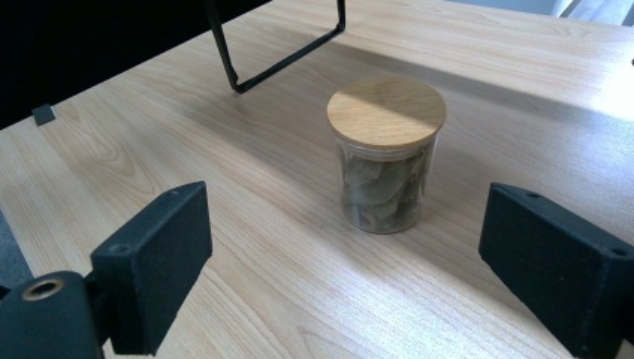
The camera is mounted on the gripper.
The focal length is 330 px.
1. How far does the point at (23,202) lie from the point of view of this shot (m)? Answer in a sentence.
The scene depth at the point at (23,202) is 0.297m.
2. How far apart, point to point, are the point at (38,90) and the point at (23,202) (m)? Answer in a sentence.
The point at (38,90) and the point at (23,202) are 0.372m apart.
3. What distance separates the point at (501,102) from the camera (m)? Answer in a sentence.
The z-distance from the camera to the point at (501,102) is 0.312m.
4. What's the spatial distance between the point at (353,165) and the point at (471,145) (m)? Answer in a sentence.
The estimated distance from the point at (471,145) to the point at (353,165) is 0.143m.
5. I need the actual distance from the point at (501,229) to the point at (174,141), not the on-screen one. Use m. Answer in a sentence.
Measured in 3D, the distance from the point at (501,229) to the point at (174,141) is 0.318m.
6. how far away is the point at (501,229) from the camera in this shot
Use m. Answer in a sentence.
The range from the camera to the point at (501,229) is 0.088m.
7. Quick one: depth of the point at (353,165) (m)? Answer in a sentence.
Relative to the camera, the point at (353,165) sits at a depth of 0.190m.
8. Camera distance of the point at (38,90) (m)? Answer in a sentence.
The point at (38,90) appears at a camera distance of 0.552m.
